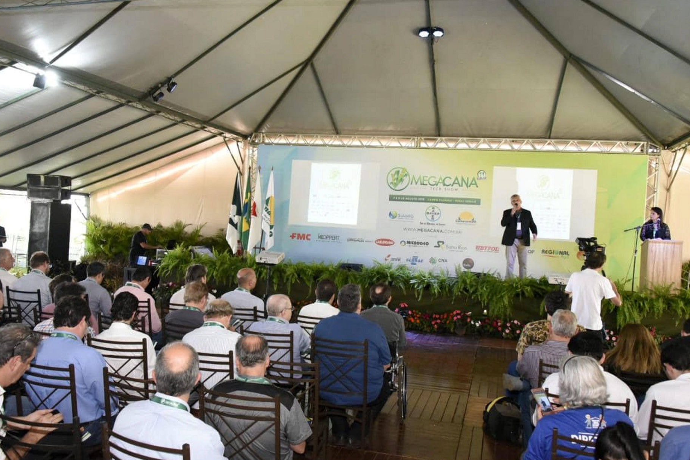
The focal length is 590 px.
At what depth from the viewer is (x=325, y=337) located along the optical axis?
13.2 feet

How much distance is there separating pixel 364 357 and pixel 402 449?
0.85 metres

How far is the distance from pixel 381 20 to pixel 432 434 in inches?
244

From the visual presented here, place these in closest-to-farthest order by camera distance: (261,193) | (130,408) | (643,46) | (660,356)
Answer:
(130,408) → (660,356) → (643,46) → (261,193)

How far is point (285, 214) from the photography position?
12.3 m

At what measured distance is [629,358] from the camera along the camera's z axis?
12.7 ft

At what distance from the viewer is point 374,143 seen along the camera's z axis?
12.2 metres

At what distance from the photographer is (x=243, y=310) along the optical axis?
5.23 meters

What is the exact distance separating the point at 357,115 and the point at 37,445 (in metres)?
9.90

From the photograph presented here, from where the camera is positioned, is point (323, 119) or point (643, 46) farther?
point (323, 119)

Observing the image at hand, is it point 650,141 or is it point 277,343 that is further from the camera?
point 650,141

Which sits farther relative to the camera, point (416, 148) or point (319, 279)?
point (416, 148)

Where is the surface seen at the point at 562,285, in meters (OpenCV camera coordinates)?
(2.88, 0.74, 7.88)

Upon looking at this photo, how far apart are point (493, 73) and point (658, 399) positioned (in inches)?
296

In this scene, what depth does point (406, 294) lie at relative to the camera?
8609mm

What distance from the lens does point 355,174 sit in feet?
38.8

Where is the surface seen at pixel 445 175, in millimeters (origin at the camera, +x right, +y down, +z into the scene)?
(1970, -1057, 11551)

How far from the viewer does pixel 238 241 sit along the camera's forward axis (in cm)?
1104

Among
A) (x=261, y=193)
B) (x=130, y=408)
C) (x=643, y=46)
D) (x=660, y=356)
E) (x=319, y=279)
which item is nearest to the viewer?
(x=130, y=408)

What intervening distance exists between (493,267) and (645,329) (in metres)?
7.40

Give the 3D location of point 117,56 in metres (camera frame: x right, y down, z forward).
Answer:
(-3.06, -2.33, 7.83)

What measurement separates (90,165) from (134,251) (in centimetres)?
268

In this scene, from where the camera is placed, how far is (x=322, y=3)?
26.6 feet
